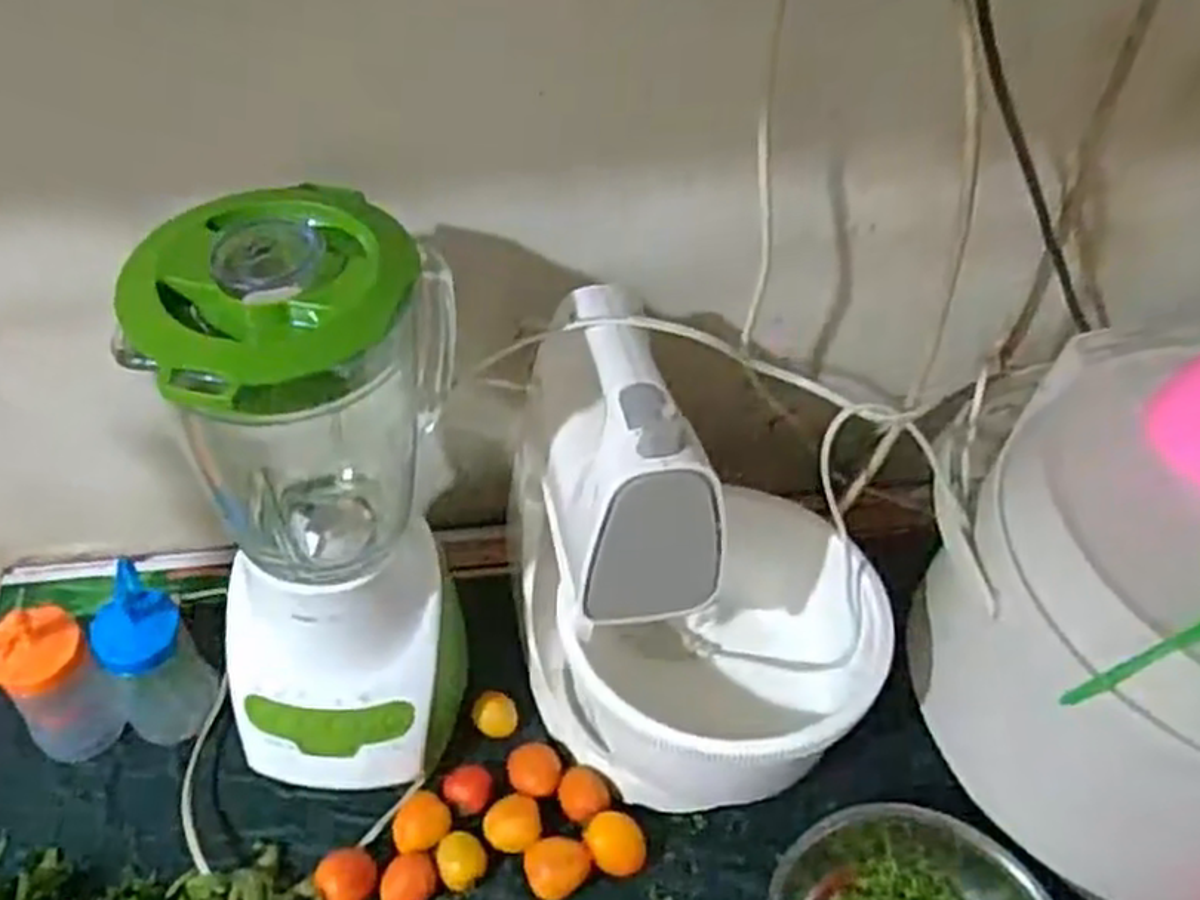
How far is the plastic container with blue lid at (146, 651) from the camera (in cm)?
73.6
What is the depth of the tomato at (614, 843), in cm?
69.0
